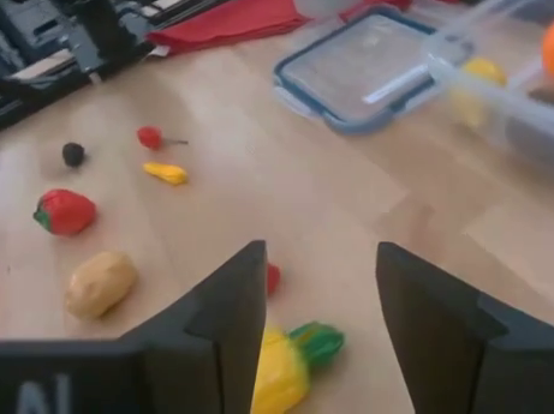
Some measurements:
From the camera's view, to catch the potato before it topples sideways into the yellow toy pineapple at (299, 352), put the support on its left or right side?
right

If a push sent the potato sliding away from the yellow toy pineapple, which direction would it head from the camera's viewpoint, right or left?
left

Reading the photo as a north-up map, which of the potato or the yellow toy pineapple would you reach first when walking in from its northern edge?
the potato

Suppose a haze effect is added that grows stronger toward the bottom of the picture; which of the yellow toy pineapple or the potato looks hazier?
the yellow toy pineapple

